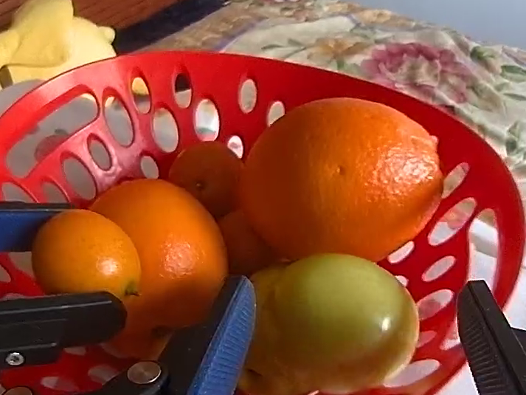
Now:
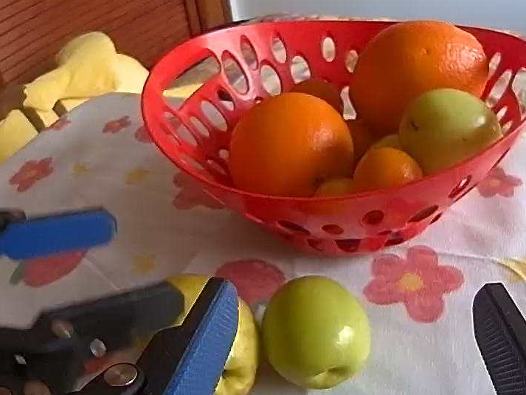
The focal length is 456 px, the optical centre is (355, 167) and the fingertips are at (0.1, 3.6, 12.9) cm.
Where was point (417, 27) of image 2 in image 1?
[338, 124]
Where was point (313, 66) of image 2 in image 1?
[224, 117]
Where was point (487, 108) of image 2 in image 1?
[409, 281]
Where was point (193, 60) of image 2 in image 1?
[58, 104]
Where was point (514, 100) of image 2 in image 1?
[465, 250]
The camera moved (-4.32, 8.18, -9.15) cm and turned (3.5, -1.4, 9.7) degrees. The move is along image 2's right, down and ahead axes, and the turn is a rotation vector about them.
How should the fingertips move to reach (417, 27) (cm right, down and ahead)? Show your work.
Same point in image 1: (338, 124)
Lens distortion: small
Without the rotation = (338, 124) rotated by (-3.5, 1.4, -9.7) degrees = (345, 154)
Shift in y = 154 − 27 = 127 px
Pixels from centre = 154 − 167 = -13 px
Depth = (focal length × move down − pixels from centre × move ahead) / shift = (456 × 8.18 − (-13) × (-9.15)) / 127 = (3730.08 − 118.95) / 127 = 3611.13 / 127 = 28.4 cm
Right of the camera ≈ 4.0 cm
Down from the camera ≈ -9.1 cm
Offset = (right, down, depth) − fingertips = (4.0, -9.1, 28.4) − (0.1, 3.6, 12.9) = (3.9, -12.7, 15.5) cm
Between the fingers? no
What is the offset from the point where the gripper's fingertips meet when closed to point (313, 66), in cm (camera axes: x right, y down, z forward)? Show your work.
Same point in image 1: (224, 117)
Lens distortion: small
Without the rotation = (224, 117) rotated by (-3.5, 1.4, -9.7) degrees = (232, 167)
Shift in y = 167 − 66 = 101 px
Pixels from centre = 167 − 167 = 0 px
Depth = (focal length × move down − pixels from centre × move ahead) / shift = (456 × 8.18 − 0 × (-9.15)) / 101 = (3730.08 − 0) / 101 = 3730.08 / 101 = 36.9 cm
Right of the camera ≈ -3.4 cm
Down from the camera ≈ -8.4 cm
Offset = (right, down, depth) − fingertips = (-3.4, -8.4, 36.9) − (0.1, 3.6, 12.9) = (-3.5, -12.0, 24.0) cm
Between the fingers? no
